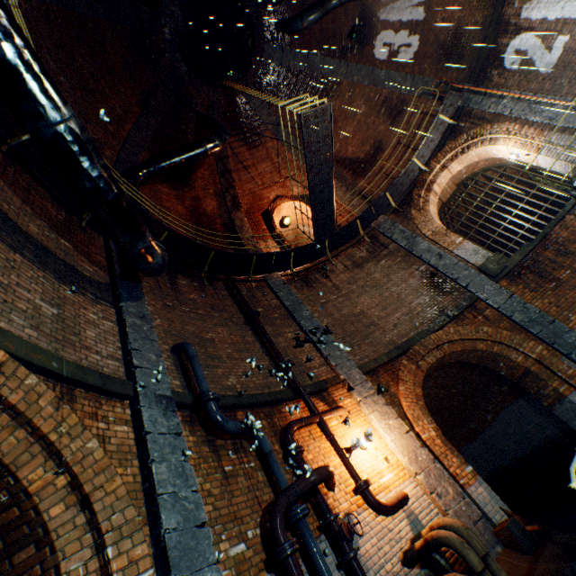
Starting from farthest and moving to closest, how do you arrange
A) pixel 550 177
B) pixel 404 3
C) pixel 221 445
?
pixel 550 177 → pixel 404 3 → pixel 221 445

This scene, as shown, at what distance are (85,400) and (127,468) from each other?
3.14 ft

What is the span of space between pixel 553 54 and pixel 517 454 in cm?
1363

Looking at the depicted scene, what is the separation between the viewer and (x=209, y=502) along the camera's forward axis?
13.0ft

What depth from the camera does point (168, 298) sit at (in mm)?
7539

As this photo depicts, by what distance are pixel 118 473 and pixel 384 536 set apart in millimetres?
4830

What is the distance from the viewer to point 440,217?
1395 cm

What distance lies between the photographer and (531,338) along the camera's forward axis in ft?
27.2

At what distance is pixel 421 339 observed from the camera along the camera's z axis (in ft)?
29.7

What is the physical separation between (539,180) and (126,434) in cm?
1213

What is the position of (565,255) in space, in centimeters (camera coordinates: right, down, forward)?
(825, -98, 855)

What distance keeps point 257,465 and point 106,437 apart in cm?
266

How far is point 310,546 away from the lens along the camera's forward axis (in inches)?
162

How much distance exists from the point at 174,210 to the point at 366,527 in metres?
11.4

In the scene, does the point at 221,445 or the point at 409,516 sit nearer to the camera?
the point at 221,445

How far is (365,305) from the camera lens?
412 inches

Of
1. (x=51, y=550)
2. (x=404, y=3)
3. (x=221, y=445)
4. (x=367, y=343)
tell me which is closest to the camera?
(x=51, y=550)

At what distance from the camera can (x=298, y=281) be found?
11.5 m

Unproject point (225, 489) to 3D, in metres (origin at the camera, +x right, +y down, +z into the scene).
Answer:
(-0.93, 3.00, 4.29)

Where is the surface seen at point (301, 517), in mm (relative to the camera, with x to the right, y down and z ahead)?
(209, 3430, 4312)

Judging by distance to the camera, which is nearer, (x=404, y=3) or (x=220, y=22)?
(x=404, y=3)

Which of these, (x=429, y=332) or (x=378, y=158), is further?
(x=378, y=158)

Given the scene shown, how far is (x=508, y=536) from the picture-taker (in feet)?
17.4
